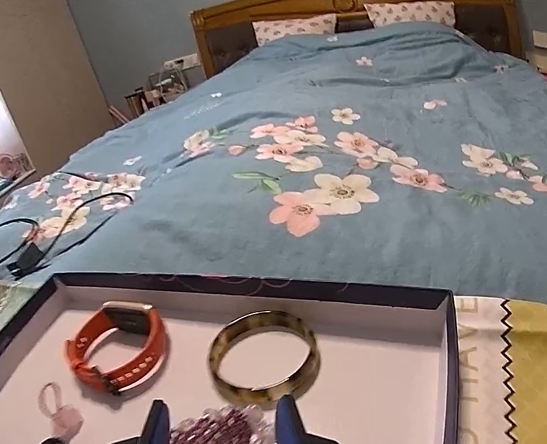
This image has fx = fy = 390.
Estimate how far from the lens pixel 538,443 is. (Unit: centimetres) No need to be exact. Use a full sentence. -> Pixel 538,443 has a depth from the camera of 13 centimetres.
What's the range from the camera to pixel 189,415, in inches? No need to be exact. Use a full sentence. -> The distance from the camera to pixel 189,415 is 7 inches.
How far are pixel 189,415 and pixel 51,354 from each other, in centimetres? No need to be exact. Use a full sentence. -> A string stretched from pixel 189,415 to pixel 51,354 would measure 14 centimetres.
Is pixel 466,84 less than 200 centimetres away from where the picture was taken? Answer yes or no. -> Yes.
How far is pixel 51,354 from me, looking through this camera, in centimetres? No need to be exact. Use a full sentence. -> From where the picture was taken, pixel 51,354 is about 24 centimetres away.
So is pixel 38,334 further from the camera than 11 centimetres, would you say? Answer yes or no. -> Yes.
